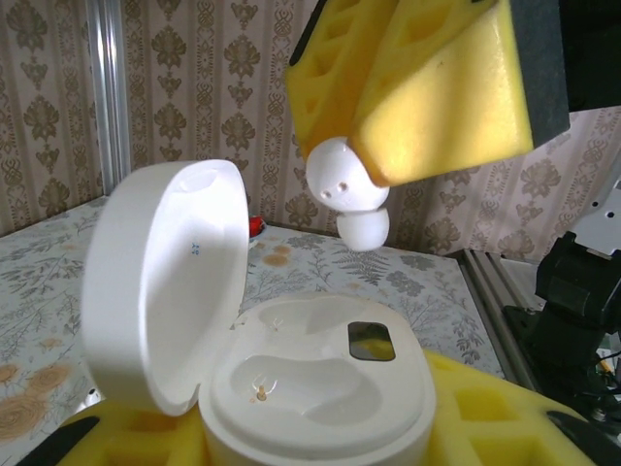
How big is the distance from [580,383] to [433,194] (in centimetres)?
39.4

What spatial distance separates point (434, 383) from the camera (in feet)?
0.206

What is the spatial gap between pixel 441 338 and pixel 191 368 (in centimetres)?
45.3

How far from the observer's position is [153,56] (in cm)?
70.5

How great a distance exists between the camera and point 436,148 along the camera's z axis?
0.077 m

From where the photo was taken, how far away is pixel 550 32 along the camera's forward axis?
8.2 centimetres

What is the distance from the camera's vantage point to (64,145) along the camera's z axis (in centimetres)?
66.6

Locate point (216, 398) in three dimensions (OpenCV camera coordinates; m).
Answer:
(-0.015, 0.025, 0.057)

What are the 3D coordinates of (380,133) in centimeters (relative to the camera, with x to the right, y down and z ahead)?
(1.3, -2.0, 7.4)

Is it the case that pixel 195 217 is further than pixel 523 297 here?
No

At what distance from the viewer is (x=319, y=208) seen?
75.8 centimetres

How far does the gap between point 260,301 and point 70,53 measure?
551 millimetres

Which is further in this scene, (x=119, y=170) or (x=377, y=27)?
(x=119, y=170)

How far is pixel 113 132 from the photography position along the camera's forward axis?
2.466 feet

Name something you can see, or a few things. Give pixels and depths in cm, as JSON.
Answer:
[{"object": "earbud", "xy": [347, 190], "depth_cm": 7.9}, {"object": "open charging case", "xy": [320, 394], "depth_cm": 5.9}]

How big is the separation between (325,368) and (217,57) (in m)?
0.732

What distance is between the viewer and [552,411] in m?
0.062

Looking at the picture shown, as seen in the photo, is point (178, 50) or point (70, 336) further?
point (178, 50)
